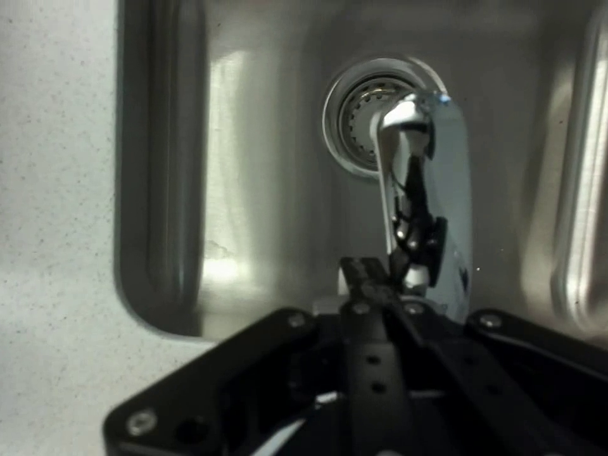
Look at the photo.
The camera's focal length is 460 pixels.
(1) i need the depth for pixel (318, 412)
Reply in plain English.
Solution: The camera is separated from pixel (318, 412) by 9.3 cm.
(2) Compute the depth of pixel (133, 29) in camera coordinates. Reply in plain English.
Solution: From the viewpoint of this photo, pixel (133, 29) is 29.9 cm away.
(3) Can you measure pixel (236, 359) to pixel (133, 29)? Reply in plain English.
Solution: The distance from pixel (236, 359) to pixel (133, 29) is 27.0 cm.
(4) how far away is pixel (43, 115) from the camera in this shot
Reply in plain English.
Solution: Pixel (43, 115) appears at a camera distance of 27.5 cm.
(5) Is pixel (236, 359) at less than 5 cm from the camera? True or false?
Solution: false
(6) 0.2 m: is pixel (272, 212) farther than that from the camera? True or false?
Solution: true
